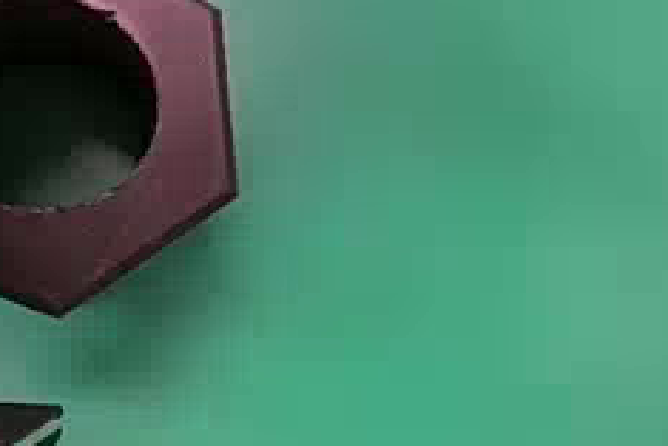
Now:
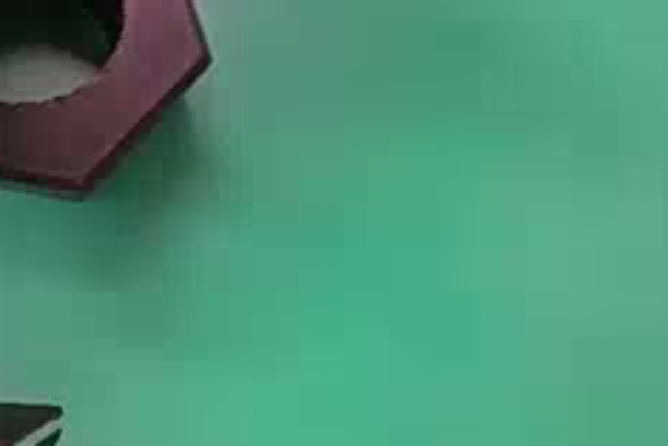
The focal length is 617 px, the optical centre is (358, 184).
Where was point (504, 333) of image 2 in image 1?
[561, 432]
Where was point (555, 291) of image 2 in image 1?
[615, 384]
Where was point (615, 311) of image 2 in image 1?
out of view
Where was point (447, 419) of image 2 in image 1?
out of view
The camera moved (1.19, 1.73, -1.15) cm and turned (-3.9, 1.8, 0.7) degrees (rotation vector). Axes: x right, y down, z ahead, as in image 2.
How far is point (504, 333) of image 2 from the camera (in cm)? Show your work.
Same point in image 1: (561, 432)
Lens distortion: small
Without the rotation = (561, 432) rotated by (3.9, -1.8, -0.7) degrees = (538, 380)
Disparity in y = 380 − 333 = 47 px
Pixels from centre = 380 − 184 = 196 px
Depth = (focal length × move down − pixels from centre × move ahead) / disparity = (617 × 1.73 − 196 × (-1.15)) / 47 = (1067.41 − (-225.4)) / 47 = 1292.81 / 47 = 27.5 cm
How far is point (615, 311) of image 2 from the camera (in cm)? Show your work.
Same point in image 1: out of view, so can't triangulate
Depth by eye ≈ 29.8 cm
